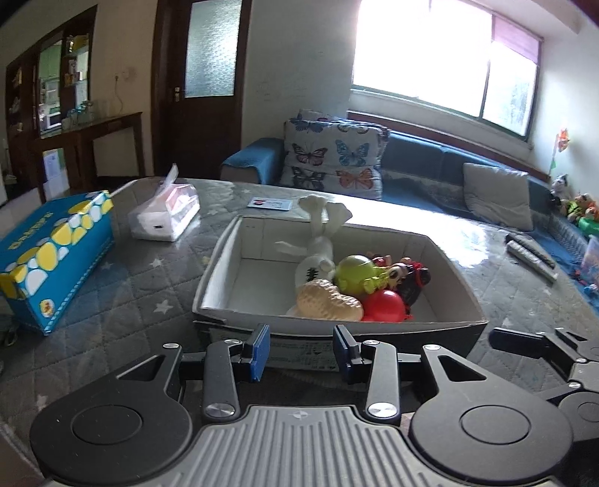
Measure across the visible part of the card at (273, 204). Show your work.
Real size ~ 9.0 cm
Edges: (249, 202), (292, 206)
Size in pixels = sqrt((292 - 249)**2 + (206 - 202)**2) = 43 px
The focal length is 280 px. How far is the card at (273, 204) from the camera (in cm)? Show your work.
Depth = focal length * real size / size in pixels = 280 * 9.0 / 43 = 58.6 cm
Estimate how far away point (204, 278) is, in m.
0.249
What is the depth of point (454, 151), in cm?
170.7
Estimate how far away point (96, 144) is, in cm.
199.2
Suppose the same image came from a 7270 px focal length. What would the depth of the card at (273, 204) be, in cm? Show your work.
Depth = focal length * real size / size in pixels = 7270 * 9.0 / 43 = 1521.6 cm
